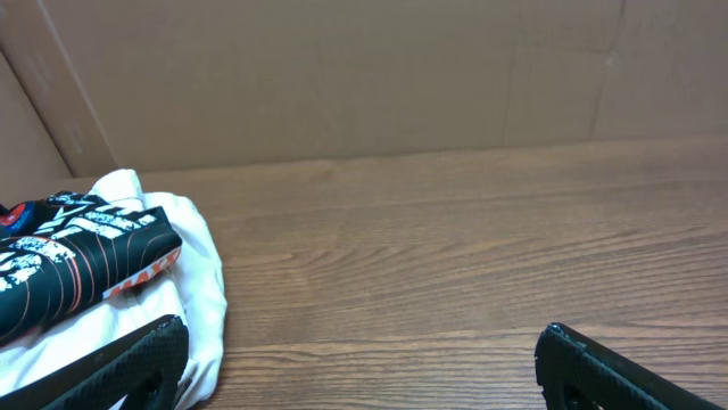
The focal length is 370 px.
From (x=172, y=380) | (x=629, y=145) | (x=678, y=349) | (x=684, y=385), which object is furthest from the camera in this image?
(x=629, y=145)

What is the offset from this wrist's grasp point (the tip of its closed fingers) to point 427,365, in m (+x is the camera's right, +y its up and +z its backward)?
(0.047, -0.084, -0.179)

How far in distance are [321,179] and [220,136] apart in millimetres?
195

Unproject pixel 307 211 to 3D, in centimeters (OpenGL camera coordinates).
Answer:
(-7.5, -0.7, -48.1)

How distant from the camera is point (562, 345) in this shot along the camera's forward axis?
0.085 meters

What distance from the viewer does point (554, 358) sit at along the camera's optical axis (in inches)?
3.46

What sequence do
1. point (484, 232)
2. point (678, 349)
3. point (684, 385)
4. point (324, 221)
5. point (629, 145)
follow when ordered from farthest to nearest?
point (629, 145), point (324, 221), point (484, 232), point (678, 349), point (684, 385)

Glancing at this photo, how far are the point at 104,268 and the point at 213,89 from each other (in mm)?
400

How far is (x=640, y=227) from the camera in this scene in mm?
399

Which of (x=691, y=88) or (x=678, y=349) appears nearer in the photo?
(x=678, y=349)

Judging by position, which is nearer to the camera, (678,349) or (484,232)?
(678,349)

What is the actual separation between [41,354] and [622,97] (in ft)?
2.425

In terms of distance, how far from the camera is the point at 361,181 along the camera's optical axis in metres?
0.543

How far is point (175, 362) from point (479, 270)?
0.313 m

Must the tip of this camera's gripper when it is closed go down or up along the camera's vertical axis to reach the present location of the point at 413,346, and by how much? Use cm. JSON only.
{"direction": "down", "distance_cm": 7.6}

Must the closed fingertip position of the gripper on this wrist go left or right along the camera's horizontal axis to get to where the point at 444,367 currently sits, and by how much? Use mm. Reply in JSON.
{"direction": "right", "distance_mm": 59}

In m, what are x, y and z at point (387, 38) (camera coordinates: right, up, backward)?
(0.032, 0.242, -0.531)

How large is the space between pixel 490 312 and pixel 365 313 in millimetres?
107

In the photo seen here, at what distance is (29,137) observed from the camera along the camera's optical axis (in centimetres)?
58.3

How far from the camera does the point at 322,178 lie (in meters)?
0.564

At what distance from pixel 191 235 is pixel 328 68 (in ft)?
1.052

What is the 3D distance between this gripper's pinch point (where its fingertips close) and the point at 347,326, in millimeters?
226

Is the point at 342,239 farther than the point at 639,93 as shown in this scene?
No

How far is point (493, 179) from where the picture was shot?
520 mm

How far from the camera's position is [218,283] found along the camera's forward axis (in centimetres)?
34.0

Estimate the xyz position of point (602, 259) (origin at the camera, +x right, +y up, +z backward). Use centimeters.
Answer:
(23.3, -5.2, -36.0)

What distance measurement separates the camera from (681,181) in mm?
476
